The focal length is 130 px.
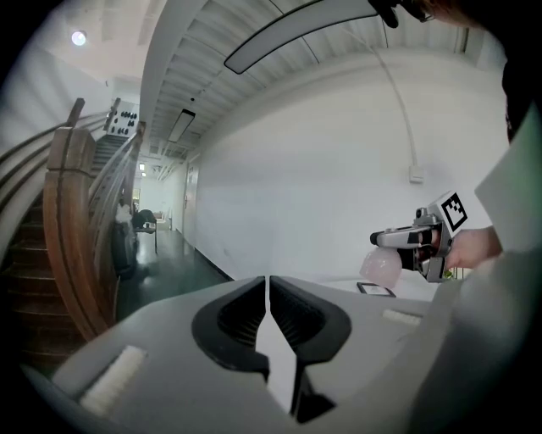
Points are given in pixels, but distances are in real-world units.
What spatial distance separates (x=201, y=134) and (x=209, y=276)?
3.003 m

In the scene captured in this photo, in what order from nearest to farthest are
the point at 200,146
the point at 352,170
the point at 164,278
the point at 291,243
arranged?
the point at 352,170 < the point at 291,243 < the point at 164,278 < the point at 200,146

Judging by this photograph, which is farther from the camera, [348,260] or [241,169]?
[241,169]

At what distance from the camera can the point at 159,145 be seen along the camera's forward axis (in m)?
2.434

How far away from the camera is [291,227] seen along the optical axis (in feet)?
3.332

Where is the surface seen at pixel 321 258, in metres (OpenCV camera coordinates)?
(0.372, 0.306, 0.852)

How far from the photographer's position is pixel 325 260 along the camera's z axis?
2.725ft

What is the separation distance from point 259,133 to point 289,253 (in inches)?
50.56

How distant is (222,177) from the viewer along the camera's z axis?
5.701ft

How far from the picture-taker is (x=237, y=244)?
4.847 ft

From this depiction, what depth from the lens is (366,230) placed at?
67.1 centimetres

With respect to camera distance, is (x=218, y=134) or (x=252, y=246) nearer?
(x=252, y=246)

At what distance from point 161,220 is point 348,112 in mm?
5524

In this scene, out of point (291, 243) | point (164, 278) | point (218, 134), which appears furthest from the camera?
point (218, 134)

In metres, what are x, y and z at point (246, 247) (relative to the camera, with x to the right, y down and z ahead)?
(-0.247, 0.348, 1.367)

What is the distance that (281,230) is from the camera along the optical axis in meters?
1.079

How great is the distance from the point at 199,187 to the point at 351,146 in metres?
2.527

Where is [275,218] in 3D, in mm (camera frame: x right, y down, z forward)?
(55, 25, 1121)

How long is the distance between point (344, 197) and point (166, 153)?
4.478 m

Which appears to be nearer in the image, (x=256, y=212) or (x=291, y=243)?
(x=291, y=243)

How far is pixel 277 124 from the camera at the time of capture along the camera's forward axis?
1.117 m

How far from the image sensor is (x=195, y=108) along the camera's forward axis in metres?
1.589

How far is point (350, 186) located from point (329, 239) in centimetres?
37.8
